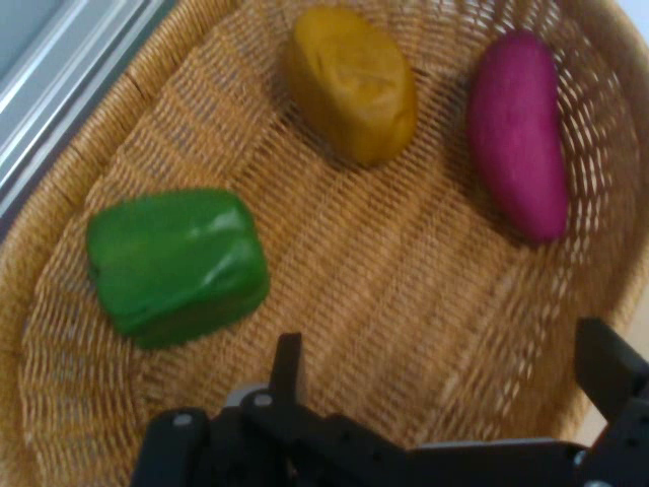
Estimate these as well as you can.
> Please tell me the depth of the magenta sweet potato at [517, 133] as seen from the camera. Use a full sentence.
The camera sees the magenta sweet potato at [517, 133] at a depth of 12.2in.
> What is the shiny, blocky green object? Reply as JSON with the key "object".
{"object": "green pepper"}
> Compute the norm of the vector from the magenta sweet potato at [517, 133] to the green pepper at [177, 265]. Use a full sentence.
Between the magenta sweet potato at [517, 133] and the green pepper at [177, 265], the distance is 7.0in.
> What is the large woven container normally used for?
Holding or carrying items
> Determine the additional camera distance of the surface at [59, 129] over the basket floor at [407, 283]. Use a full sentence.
Along the optical axis, the surface at [59, 129] is offset behind the basket floor at [407, 283] by 5.2in.
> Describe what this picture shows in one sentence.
A woven basket holds a green pepper, a yellow-brown potato and a magenta sweet potato, with a black gripper at the bottom of the view.
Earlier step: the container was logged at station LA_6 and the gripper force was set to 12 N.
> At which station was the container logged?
The container was logged at station LA_6.
